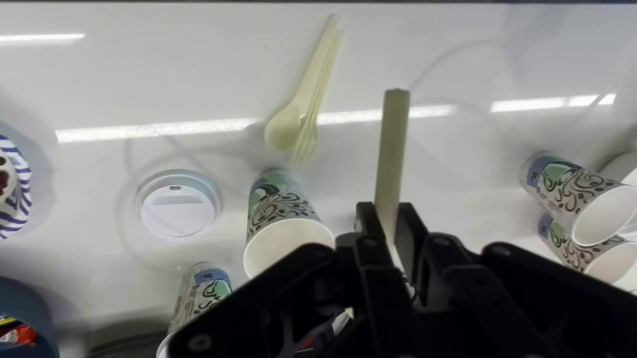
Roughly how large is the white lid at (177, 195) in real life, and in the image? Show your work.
True span: about 8.1 cm
Edges: (170, 170), (189, 238)
Span in the image = sqrt((189 - 170)^2 + (238 - 170)^2) = 71 px
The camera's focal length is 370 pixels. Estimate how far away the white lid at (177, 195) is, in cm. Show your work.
Distance = focal length * true span / span in the image = 370 * 8.1 / 71 = 42.2 cm
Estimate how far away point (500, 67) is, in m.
0.41
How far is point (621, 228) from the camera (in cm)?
42.8
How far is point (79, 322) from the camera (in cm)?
46.7
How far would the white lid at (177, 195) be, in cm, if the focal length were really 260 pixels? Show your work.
Distance = focal length * true span / span in the image = 260 * 8.1 / 71 = 29.7 cm
